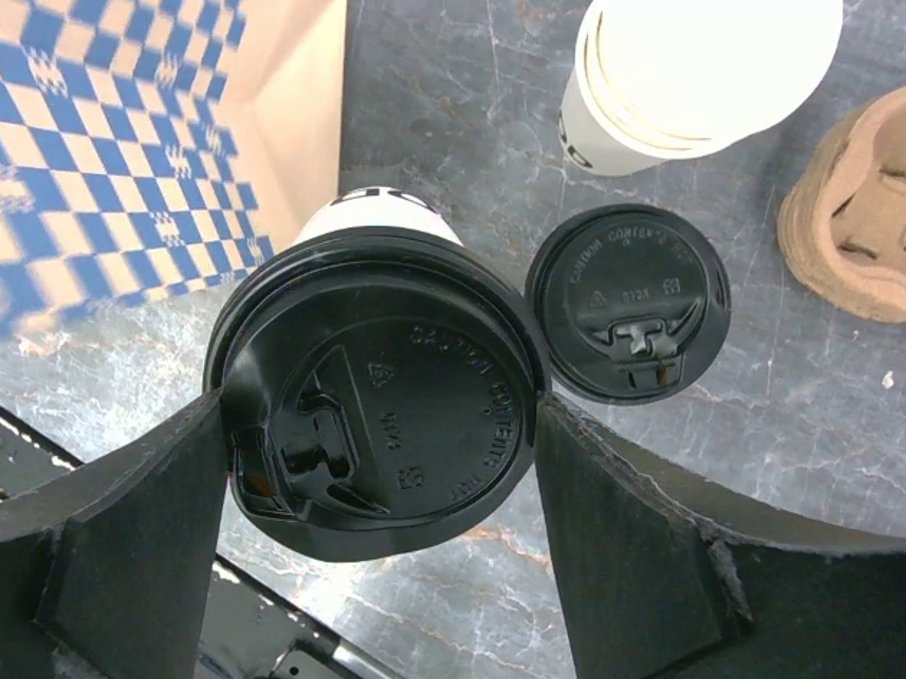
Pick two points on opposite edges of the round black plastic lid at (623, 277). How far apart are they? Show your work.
Physical size ≈ 8.5 cm
Opposite edges: (599, 209), (666, 396)
Size in the image = √((666 − 599)² + (396 − 209)²) = 199 px
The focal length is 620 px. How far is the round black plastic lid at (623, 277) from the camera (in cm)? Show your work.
Depth = focal length × physical size / size in the image = 620 × 8.5 / 199 = 26.5 cm
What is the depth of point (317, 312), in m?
0.14
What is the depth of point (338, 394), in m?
0.14
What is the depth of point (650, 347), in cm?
26.6
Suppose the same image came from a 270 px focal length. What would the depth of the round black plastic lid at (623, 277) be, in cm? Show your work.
Depth = focal length × physical size / size in the image = 270 × 8.5 / 199 = 11.5 cm
